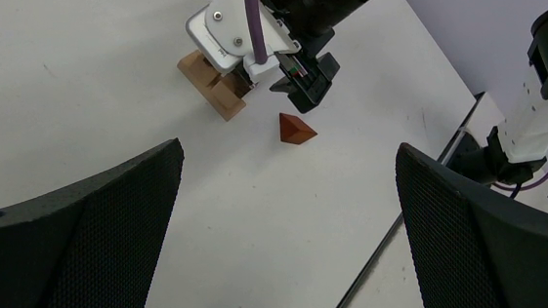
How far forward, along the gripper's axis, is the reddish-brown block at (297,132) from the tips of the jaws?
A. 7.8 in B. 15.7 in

A.

